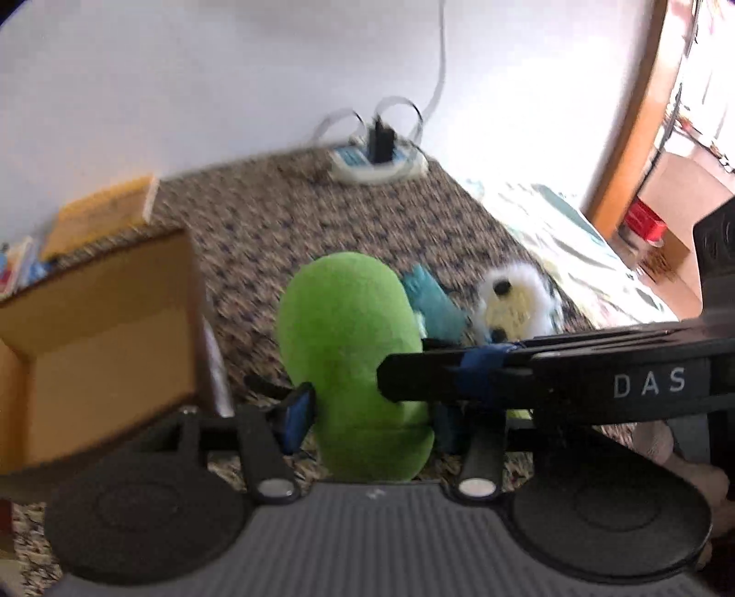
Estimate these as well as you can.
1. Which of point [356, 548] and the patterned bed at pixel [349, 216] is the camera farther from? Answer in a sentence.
Of the two, point [356, 548] and the patterned bed at pixel [349, 216], the farther is the patterned bed at pixel [349, 216].
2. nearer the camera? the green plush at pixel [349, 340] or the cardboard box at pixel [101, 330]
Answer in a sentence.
In the depth comparison of the green plush at pixel [349, 340] and the cardboard box at pixel [101, 330], the closer one is the green plush.
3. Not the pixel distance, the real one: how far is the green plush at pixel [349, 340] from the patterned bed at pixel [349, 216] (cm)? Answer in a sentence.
The actual distance between the green plush at pixel [349, 340] and the patterned bed at pixel [349, 216] is close to 40.1 centimeters.
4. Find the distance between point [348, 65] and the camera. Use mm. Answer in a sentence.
Point [348, 65] lies at roughly 584 millimeters from the camera.
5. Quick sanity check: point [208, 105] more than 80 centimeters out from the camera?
no
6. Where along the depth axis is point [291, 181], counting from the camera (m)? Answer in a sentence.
From where the picture was taken, point [291, 181] is about 0.581 meters away.
